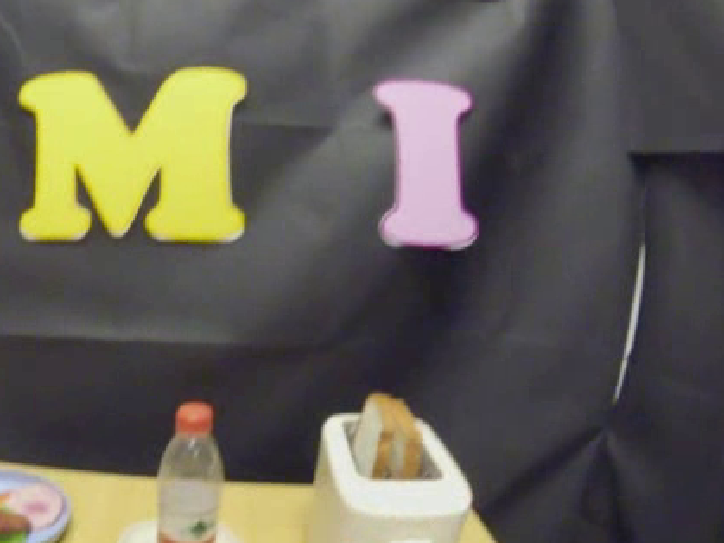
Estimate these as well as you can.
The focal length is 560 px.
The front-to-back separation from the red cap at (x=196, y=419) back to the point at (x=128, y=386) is 0.325 meters.
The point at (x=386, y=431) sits 0.504 meters from the camera.
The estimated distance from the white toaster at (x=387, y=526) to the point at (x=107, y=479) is 0.451 meters.
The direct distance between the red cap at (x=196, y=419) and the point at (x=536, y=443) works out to 0.672 meters.
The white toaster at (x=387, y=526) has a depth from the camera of 0.408 meters.
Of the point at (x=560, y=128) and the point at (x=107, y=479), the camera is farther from the point at (x=560, y=128).
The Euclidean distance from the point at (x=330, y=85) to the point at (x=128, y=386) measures 0.607 meters.
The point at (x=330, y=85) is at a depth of 0.815 meters.
